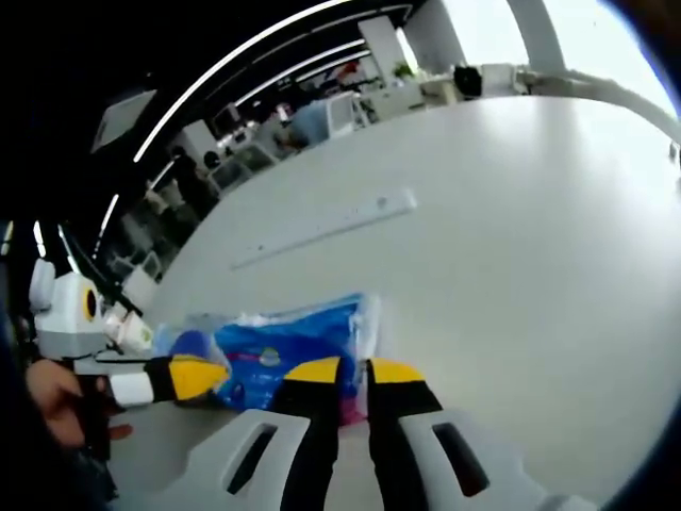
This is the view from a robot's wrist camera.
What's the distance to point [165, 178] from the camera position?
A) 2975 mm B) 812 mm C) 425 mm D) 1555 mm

A

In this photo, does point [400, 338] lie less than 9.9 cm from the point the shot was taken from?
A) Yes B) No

B

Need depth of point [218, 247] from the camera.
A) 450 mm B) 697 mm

A

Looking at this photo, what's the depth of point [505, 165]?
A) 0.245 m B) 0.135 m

A

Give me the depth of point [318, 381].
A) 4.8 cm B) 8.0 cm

B

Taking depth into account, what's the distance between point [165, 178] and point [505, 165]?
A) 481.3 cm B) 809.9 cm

A

